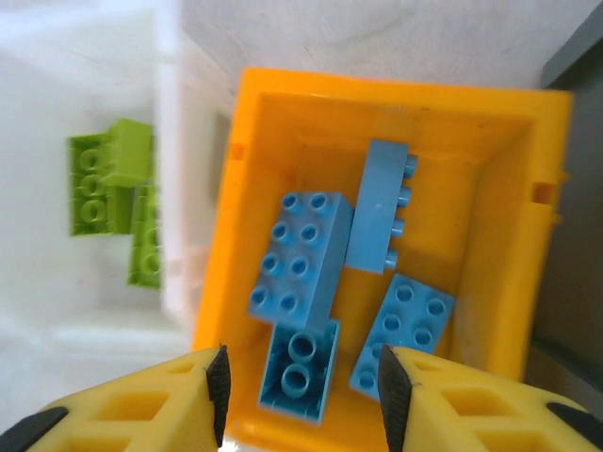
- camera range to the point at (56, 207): 22 centimetres.
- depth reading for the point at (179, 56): 16 centimetres.
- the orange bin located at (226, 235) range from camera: 15 centimetres.
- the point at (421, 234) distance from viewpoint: 20 centimetres.
